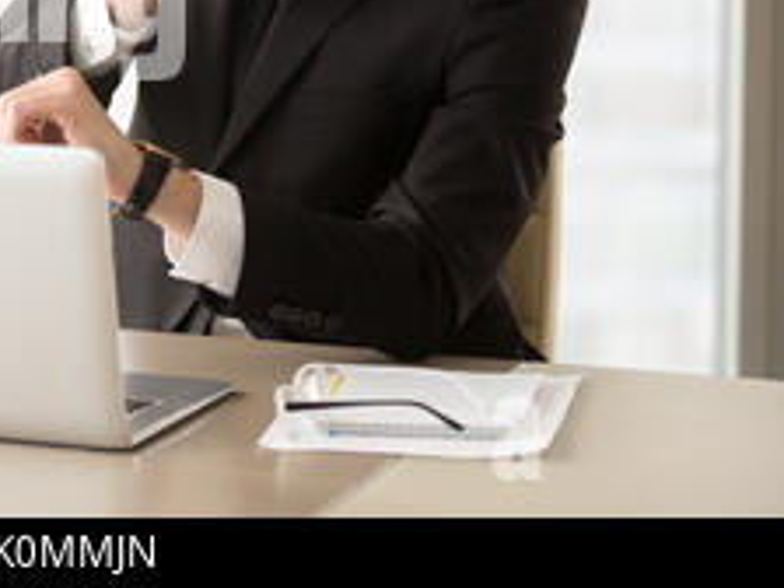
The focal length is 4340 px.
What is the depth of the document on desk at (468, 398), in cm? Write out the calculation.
Opposite edges: (274, 406), (566, 418)
Physical span ≈ 21.3 cm
Span in the image = √((566 - 274)² + (418 - 406)²) = 292 px
Distance = focal length × physical span / span in the image = 4340 × 21.3 / 292 = 316.6 cm
